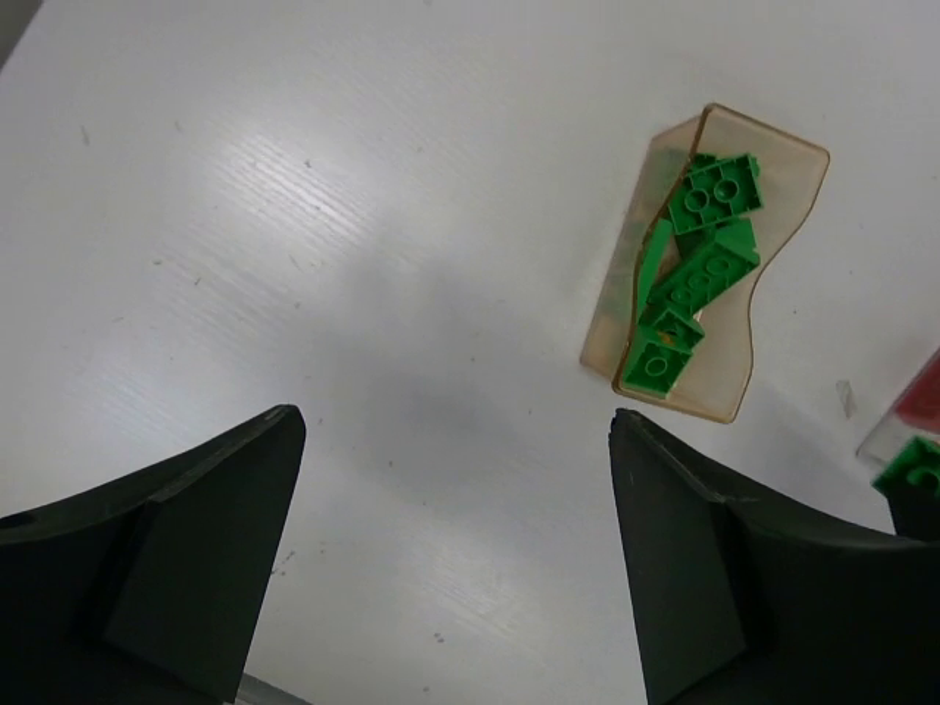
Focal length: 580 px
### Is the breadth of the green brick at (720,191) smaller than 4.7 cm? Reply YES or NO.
YES.

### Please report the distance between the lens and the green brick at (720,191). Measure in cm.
Estimated at 32.8 cm.

